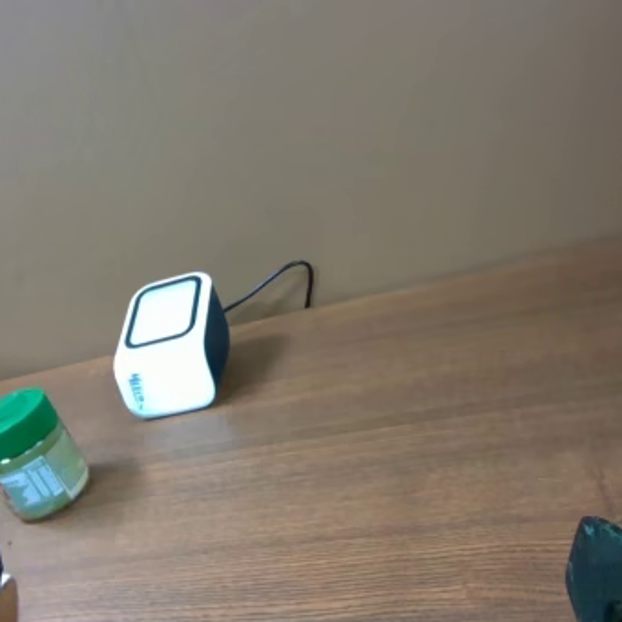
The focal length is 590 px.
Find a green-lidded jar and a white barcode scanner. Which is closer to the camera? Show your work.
Green-lidded jar: at (20, 444), depth: about 42.8 cm
White barcode scanner: at (174, 336), depth: about 52.3 cm
Compare the depths: 42.8 < 52.3
Answer: green-lidded jar
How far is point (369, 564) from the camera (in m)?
0.320
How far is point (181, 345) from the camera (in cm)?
51.1
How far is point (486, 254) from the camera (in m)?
0.601
